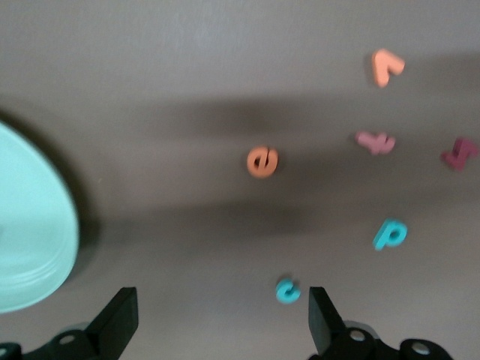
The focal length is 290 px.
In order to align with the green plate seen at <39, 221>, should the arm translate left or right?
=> Left
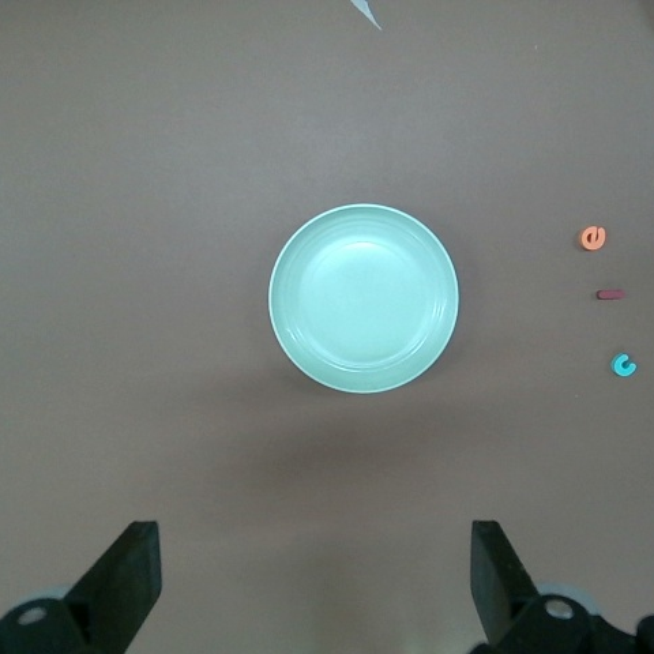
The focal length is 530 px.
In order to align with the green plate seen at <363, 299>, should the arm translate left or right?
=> Right
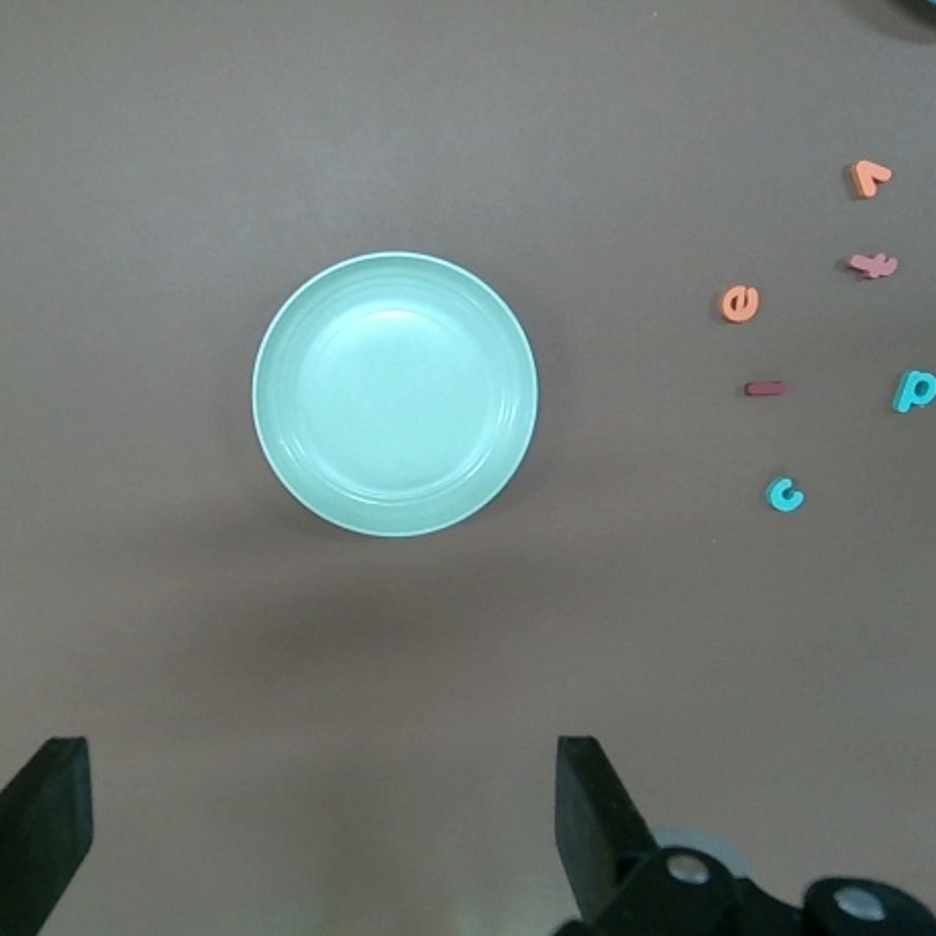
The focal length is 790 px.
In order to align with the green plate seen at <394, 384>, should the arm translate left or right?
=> Right
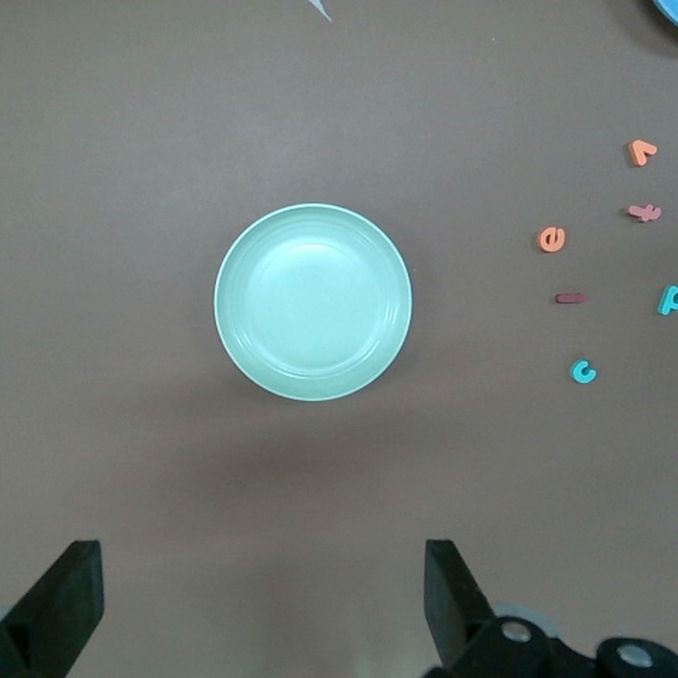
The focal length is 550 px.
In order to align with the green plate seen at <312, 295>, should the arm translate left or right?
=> Right
